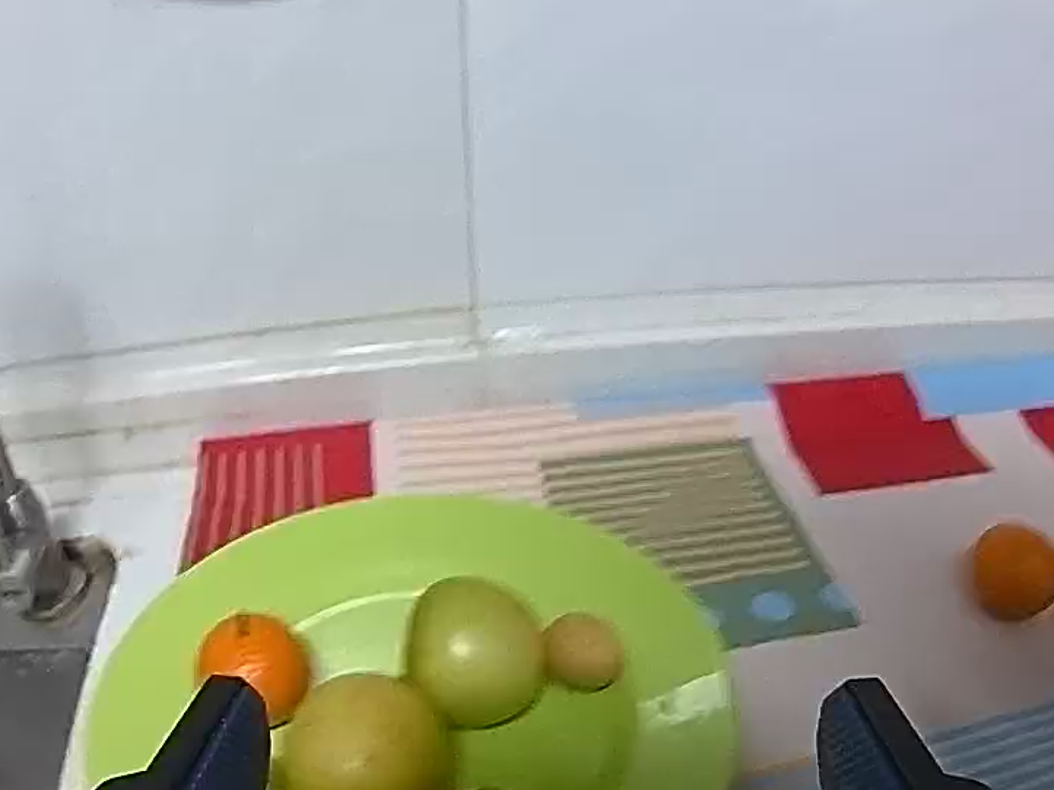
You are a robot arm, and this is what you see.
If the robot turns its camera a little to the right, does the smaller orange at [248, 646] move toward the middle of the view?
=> No
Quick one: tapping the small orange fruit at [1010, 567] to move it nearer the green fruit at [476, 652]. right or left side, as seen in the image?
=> Right
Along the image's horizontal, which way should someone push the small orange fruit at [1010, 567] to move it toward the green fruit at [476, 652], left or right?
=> Left
